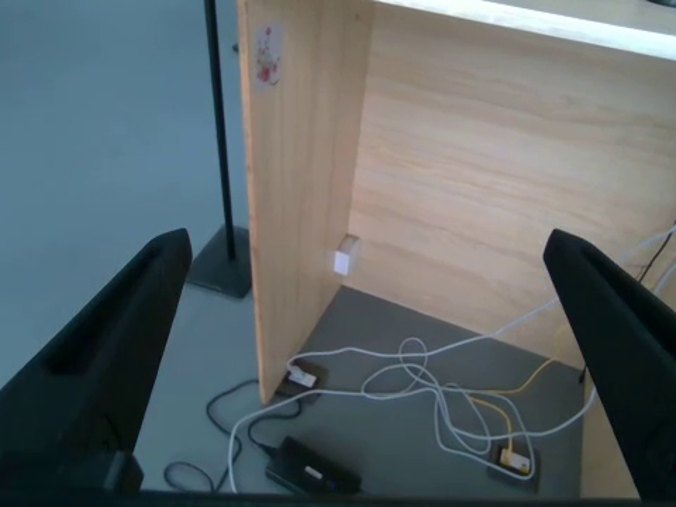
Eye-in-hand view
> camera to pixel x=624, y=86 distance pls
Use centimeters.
88.7 centimeters.
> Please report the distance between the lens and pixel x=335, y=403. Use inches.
It's about 47.4 inches away.
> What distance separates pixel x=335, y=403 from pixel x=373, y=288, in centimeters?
That's roughly 38.3 centimeters.
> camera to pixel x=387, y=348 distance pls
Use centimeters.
Estimated at 132.4 centimeters.
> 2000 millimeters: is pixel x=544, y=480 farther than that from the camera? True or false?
false
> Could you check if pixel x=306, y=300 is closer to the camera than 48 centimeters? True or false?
false
